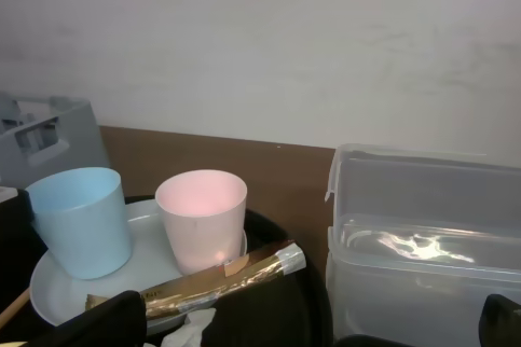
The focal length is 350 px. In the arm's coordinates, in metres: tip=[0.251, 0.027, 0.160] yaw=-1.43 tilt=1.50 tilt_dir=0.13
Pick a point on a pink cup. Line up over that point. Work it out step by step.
Pink cup: at (202, 195)
Spot straight below the gripper: below the picture
Error right in the picture ≈ -0.099 m
Error up in the picture ≈ 0.219 m
Picture right, in the arm's axes = (cos(yaw), sin(yaw)) = (cos(-1.43), sin(-1.43)) = (0.140, -0.990)
Picture up, in the arm's axes = (-sin(yaw), cos(yaw)) = (0.990, 0.140)
Move = error right * picture right + error up * picture up = -0.099 * (0.140, -0.990) + 0.219 * (0.990, 0.140) = (0.203, 0.129) m
Target = tip + move = (0.251, 0.027) + (0.203, 0.129) = (0.454, 0.156) m
Distance to move = sqrt(0.203^2 + 0.129^2) = 0.241 m
Lined up to begin with (within 0.02 m)? 0.241 >= 0.02, so no
